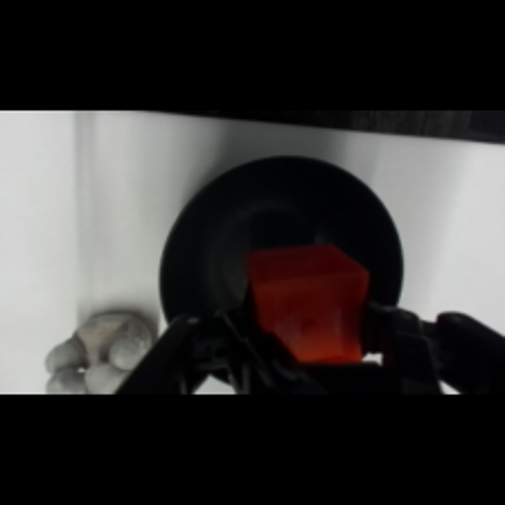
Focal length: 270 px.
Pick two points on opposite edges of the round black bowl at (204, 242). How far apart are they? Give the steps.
True size ≈ 15.7 cm
Edges: (165, 243), (392, 225)
Apparent size = sqrt((392 - 165)^2 + (243 - 225)^2) = 228 px
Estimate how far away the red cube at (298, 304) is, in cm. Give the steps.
True size ≈ 5.3 cm
Edges: (253, 304), (366, 304)
Apparent size = 366 - 253 = 113 px
Distance = focal length * true size / apparent size = 270 * 5.3 / 113 = 12.7 cm
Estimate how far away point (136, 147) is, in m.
0.221
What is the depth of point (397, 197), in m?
0.248
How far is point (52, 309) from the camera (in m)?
0.242
